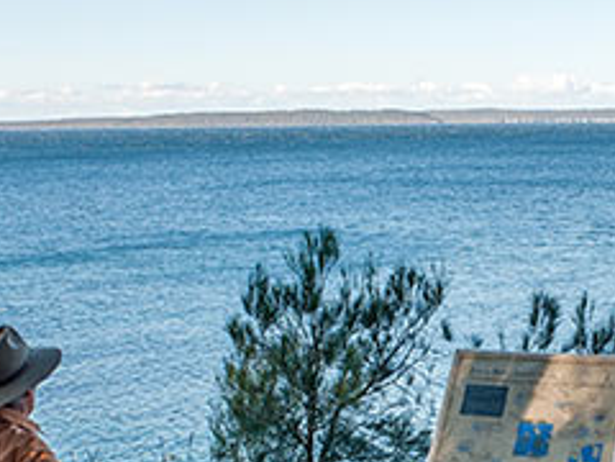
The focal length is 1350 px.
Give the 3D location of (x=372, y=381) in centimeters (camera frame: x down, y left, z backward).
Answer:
(137, -60, -1243)

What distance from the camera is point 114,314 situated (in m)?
28.9

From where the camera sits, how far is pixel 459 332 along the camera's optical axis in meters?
24.0

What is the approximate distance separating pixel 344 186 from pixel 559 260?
41762 millimetres

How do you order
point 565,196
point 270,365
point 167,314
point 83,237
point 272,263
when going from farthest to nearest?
point 565,196
point 83,237
point 272,263
point 167,314
point 270,365

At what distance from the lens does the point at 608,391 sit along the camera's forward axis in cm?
615

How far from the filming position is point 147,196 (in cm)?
7112

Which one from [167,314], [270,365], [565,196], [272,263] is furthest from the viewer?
[565,196]

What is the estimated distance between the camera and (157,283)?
34317 mm

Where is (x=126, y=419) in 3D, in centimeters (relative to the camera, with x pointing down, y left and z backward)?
(248, 232, -1827)

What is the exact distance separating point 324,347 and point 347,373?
12.7 inches

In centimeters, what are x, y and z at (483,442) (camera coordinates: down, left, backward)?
(102, -84, -643)

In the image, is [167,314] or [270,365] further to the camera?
[167,314]

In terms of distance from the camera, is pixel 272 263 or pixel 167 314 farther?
pixel 272 263

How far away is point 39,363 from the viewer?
13.2 ft

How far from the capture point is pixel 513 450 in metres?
6.31

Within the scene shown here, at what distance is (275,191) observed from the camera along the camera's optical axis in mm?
75171

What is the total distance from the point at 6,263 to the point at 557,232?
58.6 feet

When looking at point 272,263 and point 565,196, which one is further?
point 565,196

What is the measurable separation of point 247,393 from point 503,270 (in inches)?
923

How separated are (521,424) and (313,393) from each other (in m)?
5.74

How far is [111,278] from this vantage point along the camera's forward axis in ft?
117

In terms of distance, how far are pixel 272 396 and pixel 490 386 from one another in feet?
18.4
